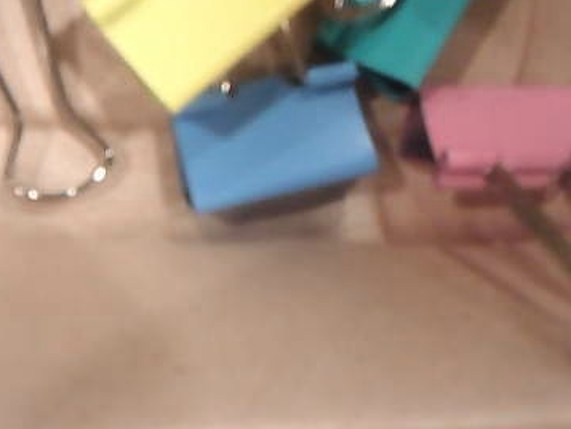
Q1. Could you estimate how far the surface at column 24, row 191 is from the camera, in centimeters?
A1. Roughly 9.1 centimeters.

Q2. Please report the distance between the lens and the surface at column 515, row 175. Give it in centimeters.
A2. Around 9.7 centimeters.

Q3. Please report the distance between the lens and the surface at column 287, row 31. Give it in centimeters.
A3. Somewhere near 9.0 centimeters.

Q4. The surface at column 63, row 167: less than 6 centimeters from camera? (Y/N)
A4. N

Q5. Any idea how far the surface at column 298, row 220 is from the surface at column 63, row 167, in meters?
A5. Just about 0.033 meters.

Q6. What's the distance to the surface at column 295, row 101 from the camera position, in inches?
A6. That's 3.7 inches.

